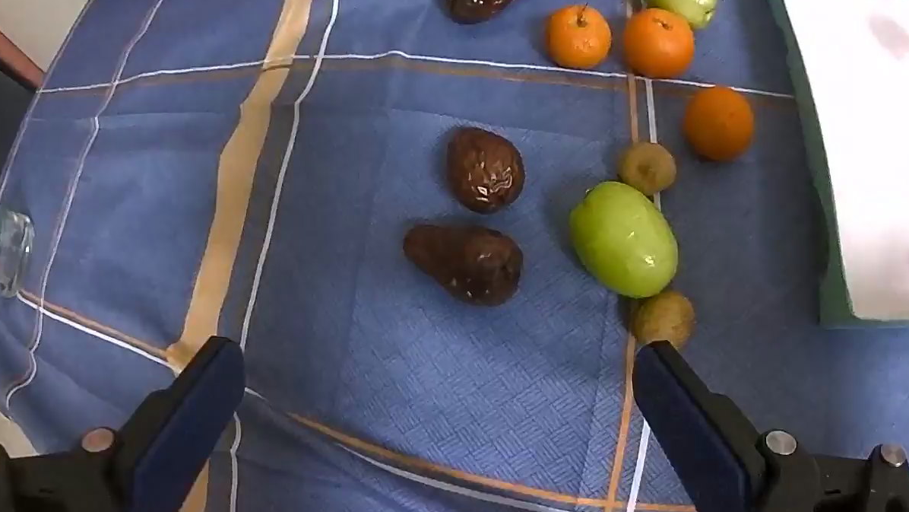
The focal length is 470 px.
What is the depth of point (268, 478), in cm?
19.0
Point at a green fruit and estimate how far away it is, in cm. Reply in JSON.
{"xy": [623, 243], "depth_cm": 16.7}
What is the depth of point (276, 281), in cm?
23.2
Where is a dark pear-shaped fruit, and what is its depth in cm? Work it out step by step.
Location: (475, 263)
Edge pixels: (453, 294), (470, 226)
Size in the image = sqrt((470 - 453)**2 + (294 - 226)**2) = 70 px
True size ~ 2.9 cm
Distance from the camera = focal length * true size / size in the image = 470 * 2.9 / 70 = 19.5 cm
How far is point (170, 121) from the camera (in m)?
0.301
